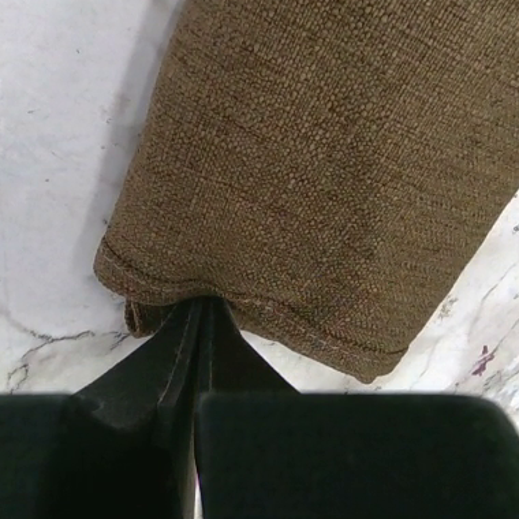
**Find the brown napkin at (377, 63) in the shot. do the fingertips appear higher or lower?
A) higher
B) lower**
B

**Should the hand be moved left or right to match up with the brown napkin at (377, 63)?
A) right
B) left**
A

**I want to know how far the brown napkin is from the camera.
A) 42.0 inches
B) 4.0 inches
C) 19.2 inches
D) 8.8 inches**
B

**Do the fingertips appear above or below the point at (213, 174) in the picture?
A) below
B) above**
A

